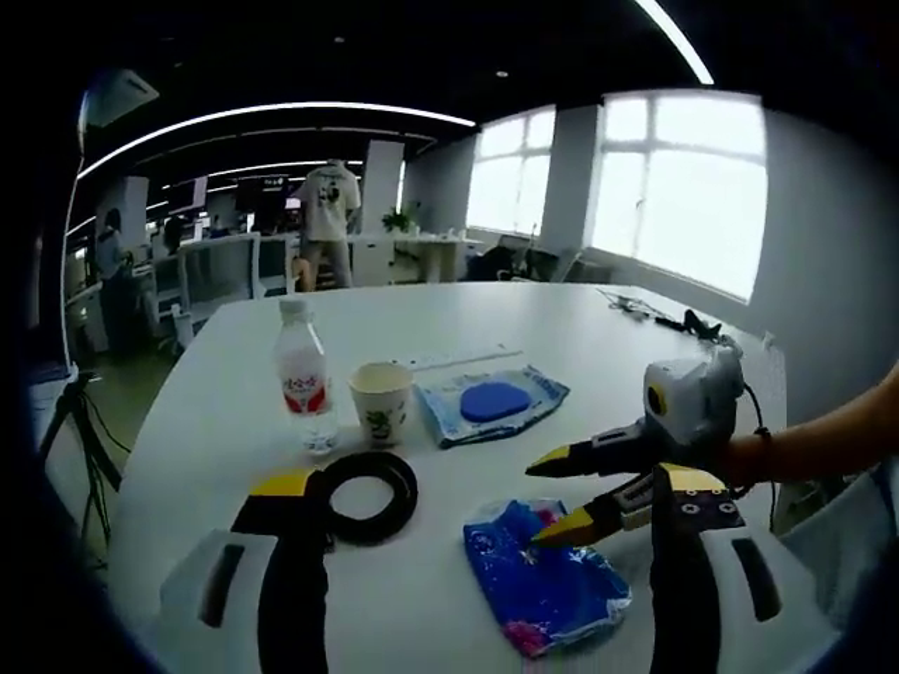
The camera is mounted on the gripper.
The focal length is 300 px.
Measured end to end, the paper cup near (379, 400) is approximately 3.7 inches.
